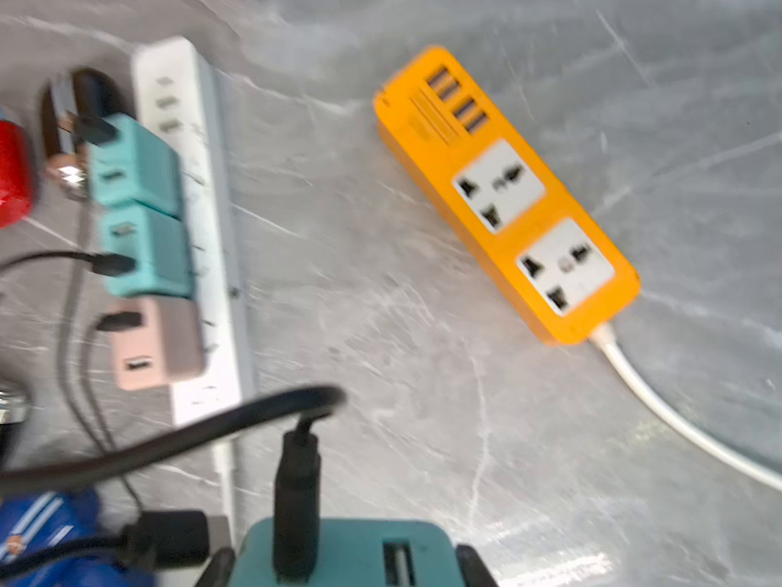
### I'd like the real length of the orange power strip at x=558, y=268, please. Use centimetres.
about 15.8 centimeters

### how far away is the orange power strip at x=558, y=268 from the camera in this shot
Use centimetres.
about 23.0 centimeters

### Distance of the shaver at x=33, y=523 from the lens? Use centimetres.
about 26.7 centimeters

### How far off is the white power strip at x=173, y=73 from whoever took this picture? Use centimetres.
about 28.1 centimeters

